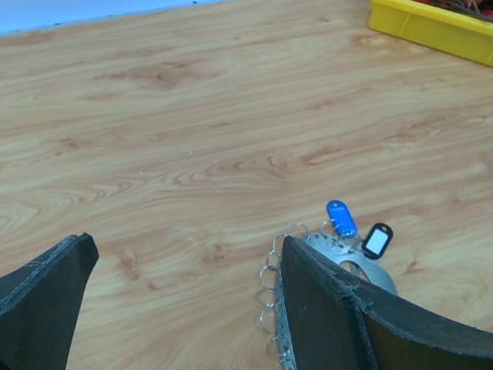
Horizontally, the blue tag located at (336, 208) is offset from the gripper to the right.
The approach-axis offset between the TCP and the blue tag located at (336, 208) is 19.9 cm.
